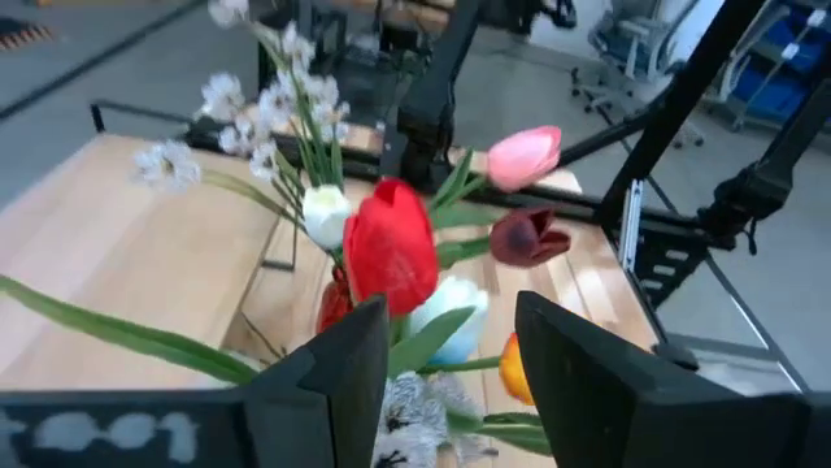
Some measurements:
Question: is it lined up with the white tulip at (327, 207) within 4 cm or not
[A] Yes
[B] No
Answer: B

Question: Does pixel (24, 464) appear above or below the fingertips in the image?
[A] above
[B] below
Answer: B

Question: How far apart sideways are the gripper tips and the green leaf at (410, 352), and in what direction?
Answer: 1.3 cm left.

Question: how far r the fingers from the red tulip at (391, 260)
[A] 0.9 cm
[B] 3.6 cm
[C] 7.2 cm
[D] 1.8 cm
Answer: B

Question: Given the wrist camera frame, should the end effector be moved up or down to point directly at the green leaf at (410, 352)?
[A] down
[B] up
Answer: A

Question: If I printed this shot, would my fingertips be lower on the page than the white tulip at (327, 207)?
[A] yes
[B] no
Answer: A

